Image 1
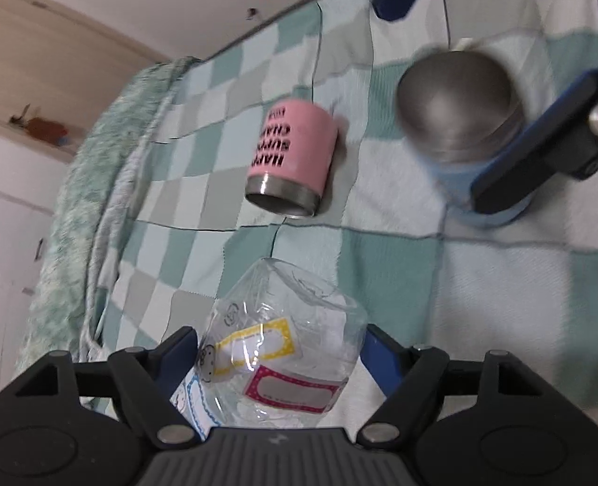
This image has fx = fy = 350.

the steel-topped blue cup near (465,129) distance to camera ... 136 mm
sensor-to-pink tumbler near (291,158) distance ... 297 mm
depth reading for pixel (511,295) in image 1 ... 186 mm
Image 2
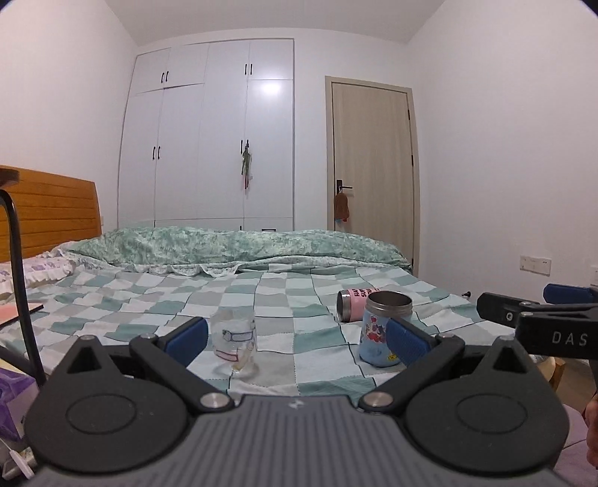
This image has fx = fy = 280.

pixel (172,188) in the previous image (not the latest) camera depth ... 603 mm
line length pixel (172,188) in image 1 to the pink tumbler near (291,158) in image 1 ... 380 mm
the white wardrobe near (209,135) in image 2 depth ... 2141 mm
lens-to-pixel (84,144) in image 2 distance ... 1523 mm
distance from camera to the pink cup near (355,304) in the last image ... 575 mm
